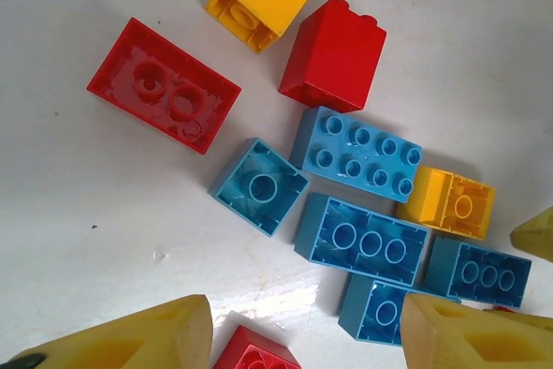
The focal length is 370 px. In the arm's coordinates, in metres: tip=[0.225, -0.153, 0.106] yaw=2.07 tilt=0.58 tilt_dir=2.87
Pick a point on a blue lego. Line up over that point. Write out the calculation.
Blue lego: pixel (338, 148)
Going straight down, the gripper lands at: (226, 242)
Gap right in the picture ≈ 0.050 m
Gap up in the picture ≈ 0.044 m
Picture right, in the arm's axes = (cos(yaw), sin(yaw)) = (cos(2.07), sin(2.07)) = (-0.479, 0.878)
Picture up, in the arm's axes = (-sin(yaw), cos(yaw)) = (-0.878, -0.479)
Move = gap right × picture right + gap up × picture up = 0.050 × (-0.479, 0.878) + 0.044 × (-0.878, -0.479) = (-0.063, 0.023) m
Target = tip + move = (0.225, -0.153) + (-0.063, 0.023) = (0.162, -0.130) m
Length of the move = √((-0.063)² + 0.023²) = 0.067 m
Lined up before moving (within 0.02 m)? 0.067 ≥ 0.02, so no
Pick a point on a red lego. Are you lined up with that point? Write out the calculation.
Red lego: pixel (146, 76)
Going straight down, the gripper lands at: (226, 242)
Gap right in the picture ≈ -0.034 m
Gap up in the picture ≈ 0.072 m
Picture right, in the arm's axes = (cos(yaw), sin(yaw)) = (cos(2.07), sin(2.07)) = (-0.479, 0.878)
Picture up, in the arm's axes = (-sin(yaw), cos(yaw)) = (-0.878, -0.479)
Move = gap right × picture right + gap up × picture up = -0.034 × (-0.479, 0.878) + 0.072 × (-0.878, -0.479) = (-0.047, -0.064) m
Target = tip + move = (0.225, -0.153) + (-0.047, -0.064) = (0.178, -0.217) m
Length of the move = √((-0.047)² + (-0.064)²) = 0.079 m
Lined up (within 0.02 m)? 0.079 ≥ 0.02, so no
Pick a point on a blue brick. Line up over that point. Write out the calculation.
Blue brick: pixel (464, 271)
Going straight down, the gripper lands at: (226, 242)
Gap right in the picture ≈ 0.137 m
Gap up in the picture ≈ -0.028 m
Picture right, in the arm's axes = (cos(yaw), sin(yaw)) = (cos(2.07), sin(2.07)) = (-0.479, 0.878)
Picture up, in the arm's axes = (-sin(yaw), cos(yaw)) = (-0.878, -0.479)
Move = gap right × picture right + gap up × picture up = 0.137 × (-0.479, 0.878) + (-0.028) × (-0.878, -0.479) = (-0.041, 0.134) m
Target = tip + move = (0.225, -0.153) + (-0.041, 0.134) = (0.184, -0.019) m
Length of the move = √((-0.041)² + 0.134²) = 0.140 m
Lined up before moving (within 0.02 m)? 0.140 ≥ 0.02, so no
